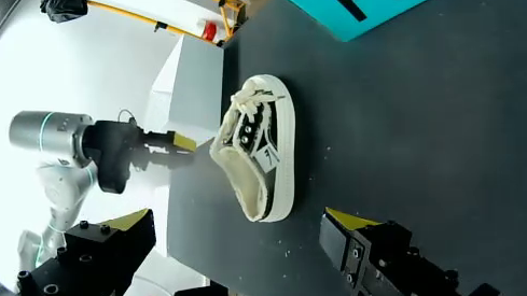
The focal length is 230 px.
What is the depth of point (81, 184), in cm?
36.9
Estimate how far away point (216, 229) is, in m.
0.499
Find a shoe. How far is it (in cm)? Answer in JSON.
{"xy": [253, 144], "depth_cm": 33.0}
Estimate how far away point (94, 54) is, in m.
1.622
